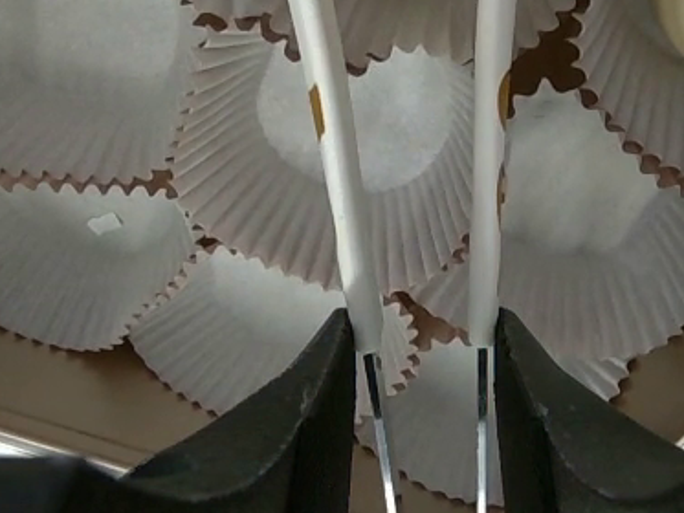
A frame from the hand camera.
**camera to the surface at 661,429 distance pls
(in mm) A rough figure will do. Leave out the unit.**
161

**From the camera's point of view, is the surface at 330,8 or the surface at 323,497 farther away?**
surface at 330,8

**What's the camera depth reading for the surface at 629,275 (mm)? A rough figure will do. Leave out the unit.**
170

**Length of the straight line joining the surface at 629,275 and the surface at 330,8 (mm)? A rough figure will do. Leave out the unit.**
99

**How much distance separates the camera from the surface at 516,297 (mm)? A rough figure will do. Leave out the unit.**
176

